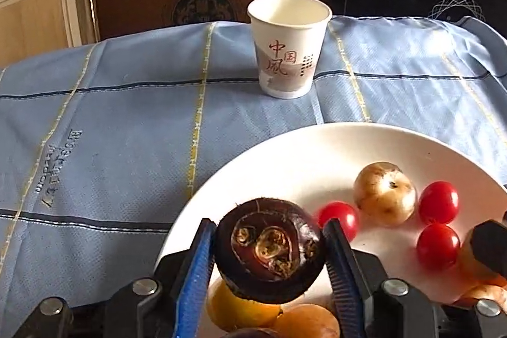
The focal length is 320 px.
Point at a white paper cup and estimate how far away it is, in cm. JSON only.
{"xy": [289, 50], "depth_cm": 26.0}
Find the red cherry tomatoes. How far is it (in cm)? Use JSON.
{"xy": [440, 203], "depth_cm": 19.0}
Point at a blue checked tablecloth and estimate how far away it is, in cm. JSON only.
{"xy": [65, 143], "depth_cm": 25.9}
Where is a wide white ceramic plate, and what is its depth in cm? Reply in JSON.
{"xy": [305, 143], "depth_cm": 22.3}
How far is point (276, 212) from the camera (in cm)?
11.1
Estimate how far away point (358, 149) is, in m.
0.230
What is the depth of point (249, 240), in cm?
10.5
